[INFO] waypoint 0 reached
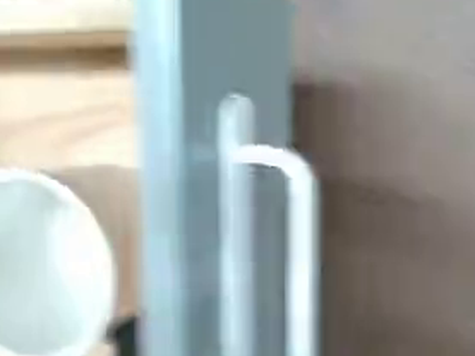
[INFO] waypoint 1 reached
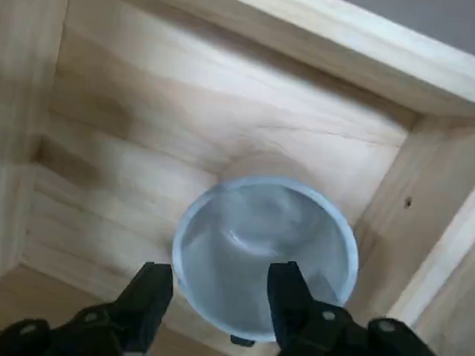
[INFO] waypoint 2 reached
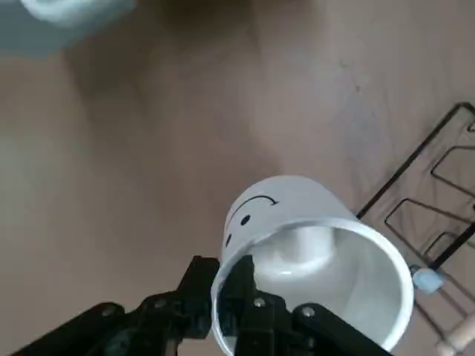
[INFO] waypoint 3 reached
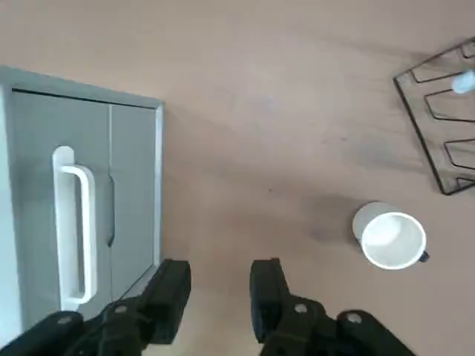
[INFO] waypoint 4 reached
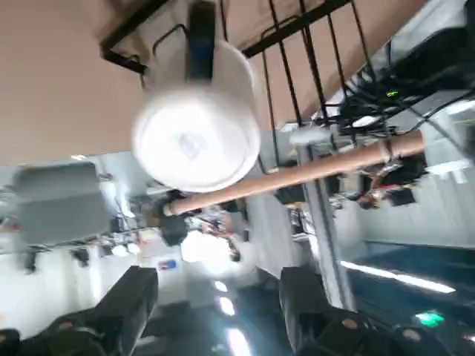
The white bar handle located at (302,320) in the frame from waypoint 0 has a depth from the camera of 10.7 inches.
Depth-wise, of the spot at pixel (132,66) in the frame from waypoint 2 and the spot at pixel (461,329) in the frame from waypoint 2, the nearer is the spot at pixel (461,329) in the frame from waypoint 2.
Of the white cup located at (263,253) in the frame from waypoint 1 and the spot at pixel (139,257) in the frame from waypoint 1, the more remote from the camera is the spot at pixel (139,257) in the frame from waypoint 1.
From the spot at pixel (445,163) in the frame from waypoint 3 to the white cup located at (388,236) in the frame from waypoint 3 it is 6.3 inches.
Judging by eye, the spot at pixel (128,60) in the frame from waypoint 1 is 8.4 inches from the camera.
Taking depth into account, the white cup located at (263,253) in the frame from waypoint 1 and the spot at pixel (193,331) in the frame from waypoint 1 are 4.8 inches apart.
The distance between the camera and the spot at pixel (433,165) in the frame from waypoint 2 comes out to 15.1 inches.
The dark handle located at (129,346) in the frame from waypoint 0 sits 13.8 inches from the camera.
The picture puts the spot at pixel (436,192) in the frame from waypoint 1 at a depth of 6.0 inches.
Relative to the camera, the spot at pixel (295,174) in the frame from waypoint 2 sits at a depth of 16.0 inches.
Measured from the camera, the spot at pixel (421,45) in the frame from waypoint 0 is 19.3 inches away.
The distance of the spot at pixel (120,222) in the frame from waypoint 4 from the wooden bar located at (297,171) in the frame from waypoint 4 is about 256.7 inches.
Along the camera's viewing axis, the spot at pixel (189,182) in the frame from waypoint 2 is 16.9 inches out.
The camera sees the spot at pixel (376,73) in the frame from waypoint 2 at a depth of 14.5 inches.
